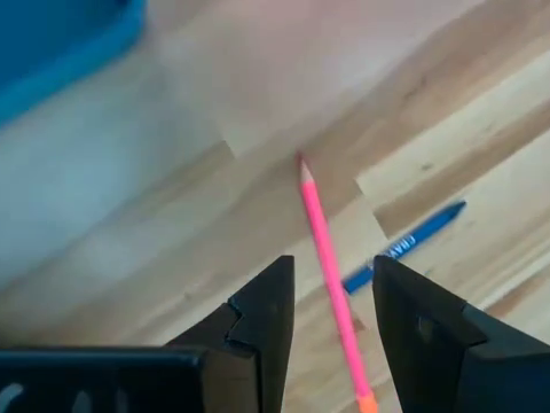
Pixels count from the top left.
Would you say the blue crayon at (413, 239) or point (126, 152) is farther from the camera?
The blue crayon at (413, 239).
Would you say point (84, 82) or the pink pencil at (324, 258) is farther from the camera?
The pink pencil at (324, 258).
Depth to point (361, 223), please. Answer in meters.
0.208 meters.
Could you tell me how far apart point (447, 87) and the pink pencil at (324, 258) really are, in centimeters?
11.6 centimeters.
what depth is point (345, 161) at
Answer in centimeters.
19.7 centimeters.
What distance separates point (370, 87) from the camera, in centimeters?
19.0 centimeters.
